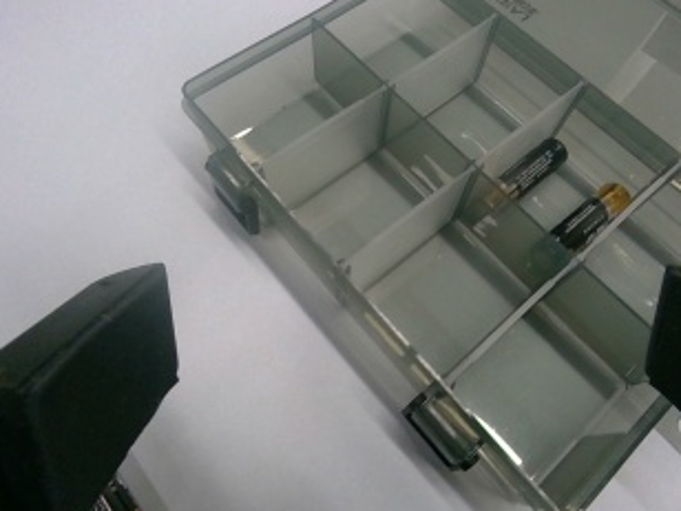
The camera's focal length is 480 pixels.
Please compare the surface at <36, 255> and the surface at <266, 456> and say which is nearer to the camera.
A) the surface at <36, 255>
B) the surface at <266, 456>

B

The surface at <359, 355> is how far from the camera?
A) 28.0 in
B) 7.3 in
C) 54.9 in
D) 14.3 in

B

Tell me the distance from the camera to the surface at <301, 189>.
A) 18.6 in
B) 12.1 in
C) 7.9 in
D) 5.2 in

C

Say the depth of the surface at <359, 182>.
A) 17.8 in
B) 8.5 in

B

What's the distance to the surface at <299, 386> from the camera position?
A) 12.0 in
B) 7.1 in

B

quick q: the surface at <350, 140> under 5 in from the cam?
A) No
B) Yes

A

